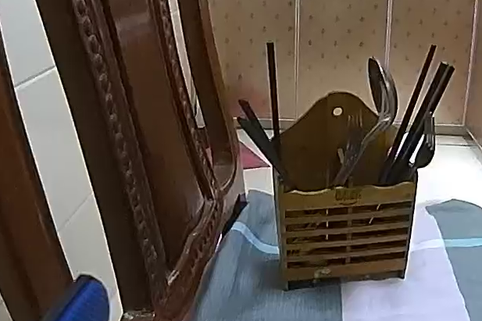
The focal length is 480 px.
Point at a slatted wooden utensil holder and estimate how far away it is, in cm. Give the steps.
Location: (351, 232)
Edge pixels: (274, 194), (416, 181)
Size in the image = √((416 - 274)² + (194 - 181)²) = 143 px
True size ≈ 14.2 cm
Depth = focal length · true size / size in the image = 480 · 14.2 / 143 = 47.7 cm
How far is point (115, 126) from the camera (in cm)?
31.9
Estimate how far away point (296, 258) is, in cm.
49.6
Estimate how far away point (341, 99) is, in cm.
49.8
